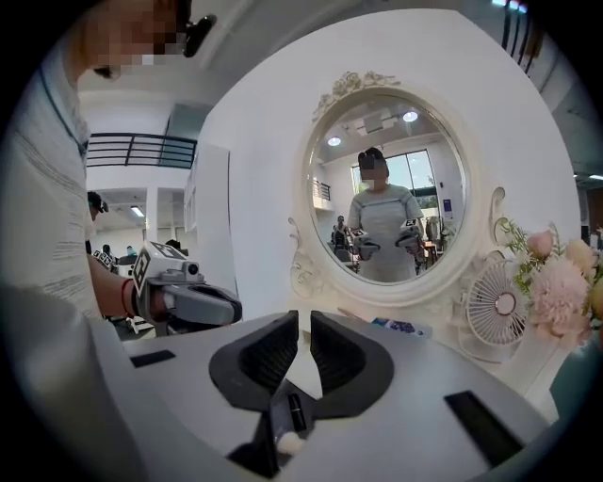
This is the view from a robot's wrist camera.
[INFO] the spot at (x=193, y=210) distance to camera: 986 mm
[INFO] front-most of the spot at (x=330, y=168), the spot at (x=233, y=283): the spot at (x=330, y=168)
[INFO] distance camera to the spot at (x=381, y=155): 345 mm
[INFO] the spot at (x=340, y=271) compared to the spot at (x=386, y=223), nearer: the spot at (x=386, y=223)
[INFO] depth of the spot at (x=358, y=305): 382 mm
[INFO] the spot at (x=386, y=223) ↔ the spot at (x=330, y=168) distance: 259 mm
